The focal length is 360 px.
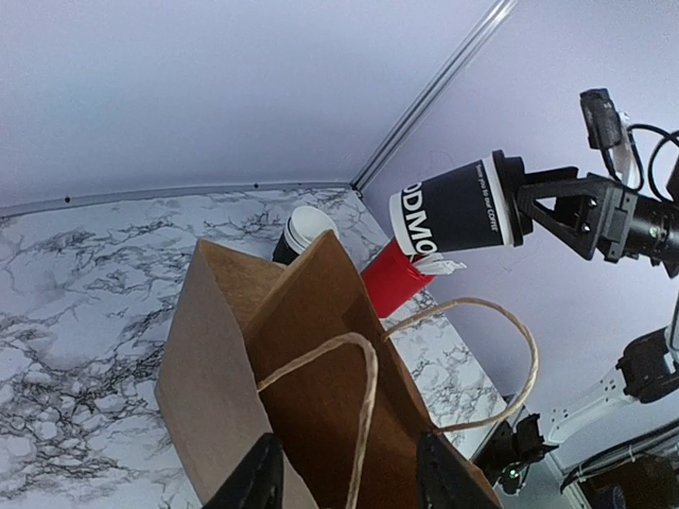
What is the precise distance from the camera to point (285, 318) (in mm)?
268

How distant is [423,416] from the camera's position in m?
0.22

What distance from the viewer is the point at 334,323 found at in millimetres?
260

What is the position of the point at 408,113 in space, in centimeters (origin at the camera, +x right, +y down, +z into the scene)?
(16.4, -38.5, 87.4)

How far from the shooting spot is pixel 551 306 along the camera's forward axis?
730mm

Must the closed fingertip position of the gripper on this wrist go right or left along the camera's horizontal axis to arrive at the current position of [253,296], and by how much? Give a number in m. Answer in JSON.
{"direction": "left", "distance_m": 0.066}

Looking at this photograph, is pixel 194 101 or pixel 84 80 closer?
pixel 84 80

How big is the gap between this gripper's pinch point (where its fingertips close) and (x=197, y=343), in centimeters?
16.6

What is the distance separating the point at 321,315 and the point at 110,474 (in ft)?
1.07

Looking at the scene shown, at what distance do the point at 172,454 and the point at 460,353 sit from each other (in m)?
0.64

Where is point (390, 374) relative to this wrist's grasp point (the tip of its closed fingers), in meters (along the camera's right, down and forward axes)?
(0.030, 0.024, 0.142)

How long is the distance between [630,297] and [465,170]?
0.61 meters

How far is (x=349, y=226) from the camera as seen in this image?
86.0cm

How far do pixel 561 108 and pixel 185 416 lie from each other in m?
0.86

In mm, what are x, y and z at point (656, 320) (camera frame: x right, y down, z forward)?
(663, 127, 561)

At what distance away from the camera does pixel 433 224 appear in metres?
0.30

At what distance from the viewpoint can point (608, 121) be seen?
229 millimetres

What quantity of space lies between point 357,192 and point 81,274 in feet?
2.46

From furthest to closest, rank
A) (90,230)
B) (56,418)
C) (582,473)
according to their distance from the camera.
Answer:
(582,473) > (90,230) > (56,418)

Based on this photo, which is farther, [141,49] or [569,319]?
[569,319]

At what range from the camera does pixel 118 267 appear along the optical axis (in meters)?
0.47

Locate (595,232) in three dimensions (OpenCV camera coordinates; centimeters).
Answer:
(19.4, -2.2, 23.3)

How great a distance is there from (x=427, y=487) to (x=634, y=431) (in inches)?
35.63

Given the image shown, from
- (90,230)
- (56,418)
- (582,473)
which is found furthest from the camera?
(582,473)

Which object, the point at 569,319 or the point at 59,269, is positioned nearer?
the point at 59,269

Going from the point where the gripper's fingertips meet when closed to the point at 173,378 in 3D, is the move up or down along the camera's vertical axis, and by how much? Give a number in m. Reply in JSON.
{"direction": "down", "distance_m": 0.054}

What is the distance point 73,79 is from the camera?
348 millimetres
